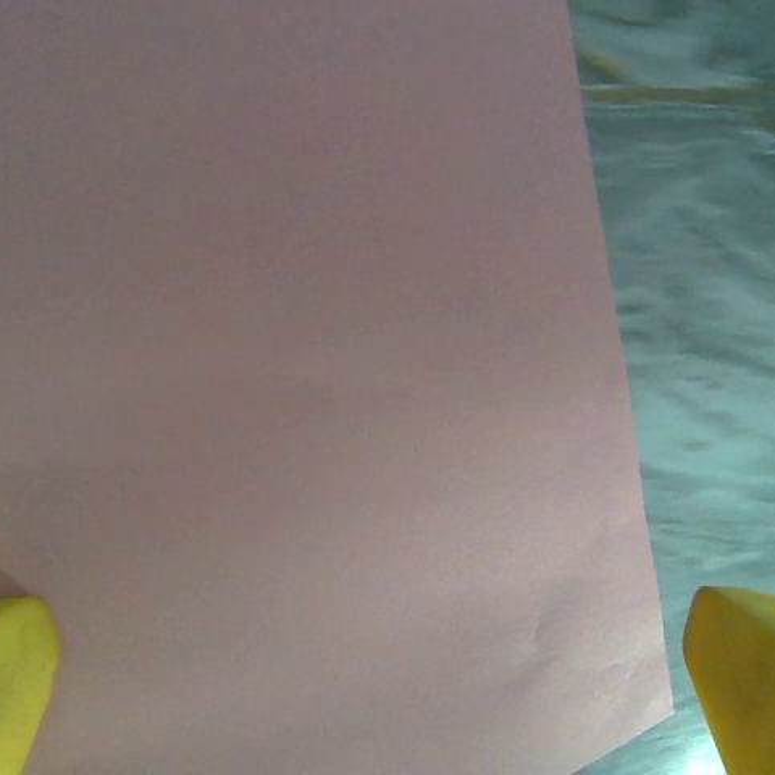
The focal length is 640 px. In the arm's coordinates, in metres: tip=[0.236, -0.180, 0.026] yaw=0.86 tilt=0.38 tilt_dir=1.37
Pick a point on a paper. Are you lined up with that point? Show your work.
Paper: at (223, 323)
Going straight down, the gripper lands at: (335, 575)
Error right in the picture ≈ -0.015 m
Error up in the picture ≈ 0.044 m
Picture right, in the arm's axes = (cos(yaw), sin(yaw)) = (cos(0.86), sin(0.86)) = (0.652, 0.758)
Picture up, in the arm's axes = (-sin(yaw), cos(yaw)) = (-0.758, 0.652)
Move = error right · picture right + error up · picture up = -0.015 · (0.652, 0.758) + 0.044 · (-0.758, 0.652) = (-0.043, 0.017) m
New position = tip + move = (0.236, -0.180) + (-0.043, 0.017) = (0.193, -0.163) m
Distance to move = √((-0.043)² + 0.017²) = 0.046 m
Lined up (within 0.02 m)? 0.046 ≥ 0.02, so no
